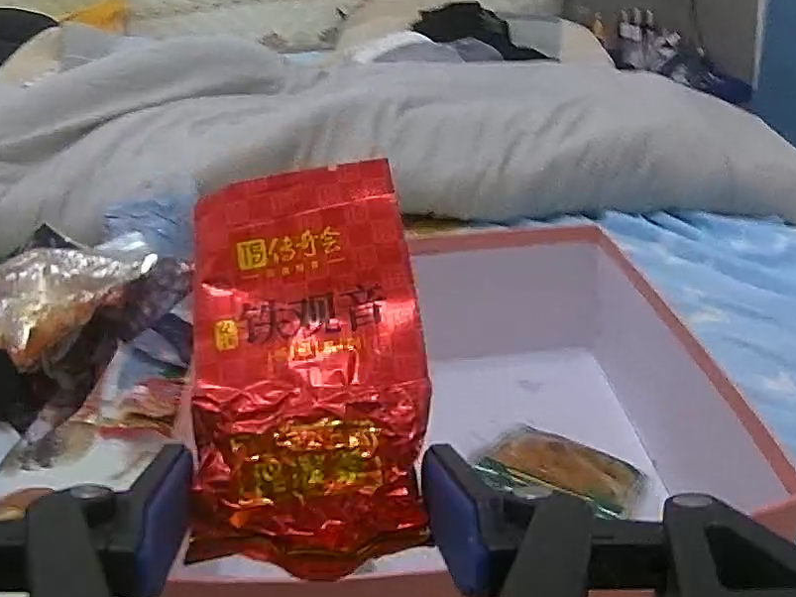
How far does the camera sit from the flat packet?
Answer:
16.7 inches
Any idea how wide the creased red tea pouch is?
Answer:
2.0 inches
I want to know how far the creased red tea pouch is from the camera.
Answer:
5.9 inches
